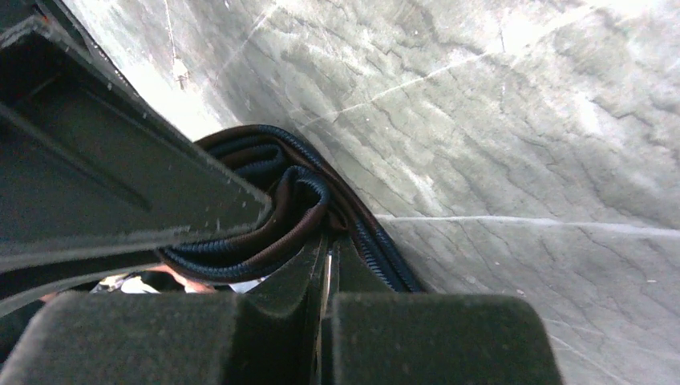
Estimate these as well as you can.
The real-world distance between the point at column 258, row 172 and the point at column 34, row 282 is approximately 9 centimetres.
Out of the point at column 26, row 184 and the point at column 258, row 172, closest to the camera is the point at column 26, row 184.
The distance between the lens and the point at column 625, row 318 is 8 centimetres.
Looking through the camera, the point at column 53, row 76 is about 10 centimetres away.
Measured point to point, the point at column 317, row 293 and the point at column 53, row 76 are 10 centimetres apart.
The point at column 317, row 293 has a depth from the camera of 8 centimetres.
